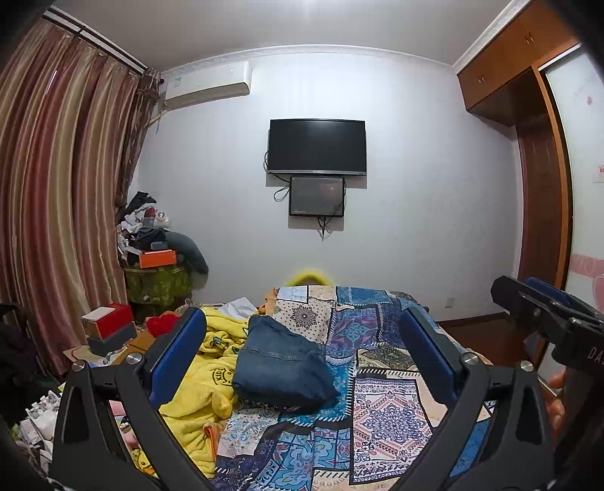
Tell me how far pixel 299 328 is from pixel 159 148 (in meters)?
2.00

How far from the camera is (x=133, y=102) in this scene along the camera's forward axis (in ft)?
4.45

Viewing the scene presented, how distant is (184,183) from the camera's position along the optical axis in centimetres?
174.8

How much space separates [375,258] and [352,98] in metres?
1.33

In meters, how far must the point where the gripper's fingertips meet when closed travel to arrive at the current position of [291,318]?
0.74

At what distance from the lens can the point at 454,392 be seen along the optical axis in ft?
0.21

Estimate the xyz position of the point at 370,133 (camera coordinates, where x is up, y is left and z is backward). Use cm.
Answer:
(87.5, -54.0, -162.0)

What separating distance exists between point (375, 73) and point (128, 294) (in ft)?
8.97

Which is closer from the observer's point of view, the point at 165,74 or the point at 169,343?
the point at 169,343

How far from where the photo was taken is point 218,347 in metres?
0.61

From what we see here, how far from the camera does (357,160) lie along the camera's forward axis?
158.4 cm

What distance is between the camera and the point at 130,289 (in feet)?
4.51

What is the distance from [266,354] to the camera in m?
0.54

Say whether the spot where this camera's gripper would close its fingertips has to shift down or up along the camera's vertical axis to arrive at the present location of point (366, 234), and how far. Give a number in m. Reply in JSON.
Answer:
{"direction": "up", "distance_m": 0.111}

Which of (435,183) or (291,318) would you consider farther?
(435,183)

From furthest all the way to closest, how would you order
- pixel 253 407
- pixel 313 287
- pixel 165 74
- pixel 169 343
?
pixel 165 74 > pixel 313 287 > pixel 253 407 > pixel 169 343

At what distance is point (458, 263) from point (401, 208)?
2.460 feet

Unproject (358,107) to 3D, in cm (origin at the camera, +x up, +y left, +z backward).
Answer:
(110.3, -44.9, -159.8)

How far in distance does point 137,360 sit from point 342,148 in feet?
5.67

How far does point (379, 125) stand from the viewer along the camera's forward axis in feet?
5.27

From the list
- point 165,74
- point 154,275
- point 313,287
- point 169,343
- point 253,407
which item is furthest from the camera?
point 165,74

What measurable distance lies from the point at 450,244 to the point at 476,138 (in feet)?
3.52

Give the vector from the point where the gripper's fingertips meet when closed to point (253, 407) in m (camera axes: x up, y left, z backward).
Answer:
(-0.356, 0.118, -0.318)

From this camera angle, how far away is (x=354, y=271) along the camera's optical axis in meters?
1.76

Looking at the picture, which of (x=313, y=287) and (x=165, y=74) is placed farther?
(x=165, y=74)

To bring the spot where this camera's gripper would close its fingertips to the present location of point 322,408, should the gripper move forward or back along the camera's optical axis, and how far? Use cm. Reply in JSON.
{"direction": "forward", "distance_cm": 30.7}

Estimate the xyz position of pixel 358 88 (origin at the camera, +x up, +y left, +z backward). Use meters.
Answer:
(1.298, -0.471, -1.575)
